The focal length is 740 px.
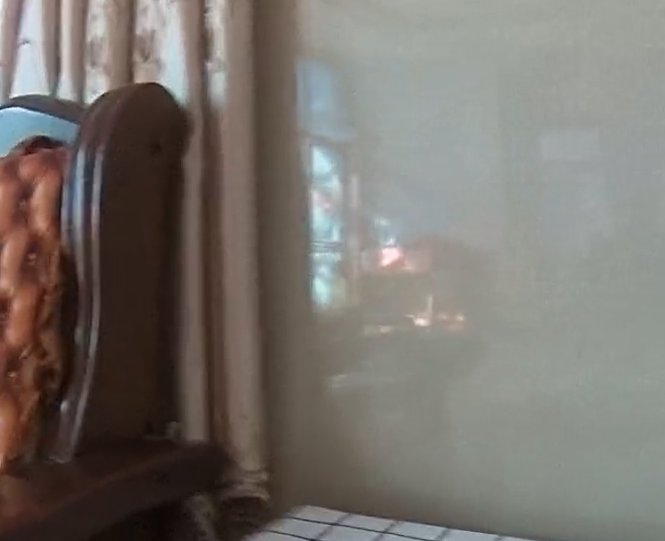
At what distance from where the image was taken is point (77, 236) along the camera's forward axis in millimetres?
618

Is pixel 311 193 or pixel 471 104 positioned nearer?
pixel 471 104

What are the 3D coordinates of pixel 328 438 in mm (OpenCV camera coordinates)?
(-4, 163, 714)

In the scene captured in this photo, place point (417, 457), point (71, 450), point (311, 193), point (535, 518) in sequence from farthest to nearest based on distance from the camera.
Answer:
point (311, 193), point (417, 457), point (535, 518), point (71, 450)

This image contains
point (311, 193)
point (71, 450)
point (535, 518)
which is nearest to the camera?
point (71, 450)

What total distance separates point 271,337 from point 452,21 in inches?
14.00

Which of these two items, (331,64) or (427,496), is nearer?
(427,496)

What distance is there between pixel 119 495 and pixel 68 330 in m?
0.16

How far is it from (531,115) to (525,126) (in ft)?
0.04

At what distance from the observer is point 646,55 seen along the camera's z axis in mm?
588

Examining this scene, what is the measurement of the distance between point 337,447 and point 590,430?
24.6 cm

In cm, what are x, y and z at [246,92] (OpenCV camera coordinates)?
(-8.4, -17.6, 71.5)

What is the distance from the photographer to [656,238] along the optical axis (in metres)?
0.58

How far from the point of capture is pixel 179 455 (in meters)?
0.62

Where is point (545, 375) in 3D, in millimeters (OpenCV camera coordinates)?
(183, 87, 622)

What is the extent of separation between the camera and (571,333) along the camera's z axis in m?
0.61

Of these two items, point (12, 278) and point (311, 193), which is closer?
point (12, 278)

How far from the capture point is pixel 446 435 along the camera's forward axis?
66.0 centimetres

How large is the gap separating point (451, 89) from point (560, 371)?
27.2 centimetres

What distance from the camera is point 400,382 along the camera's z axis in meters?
0.68

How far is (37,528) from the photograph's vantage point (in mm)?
454

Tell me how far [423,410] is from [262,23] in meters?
0.43

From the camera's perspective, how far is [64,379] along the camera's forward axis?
0.60m
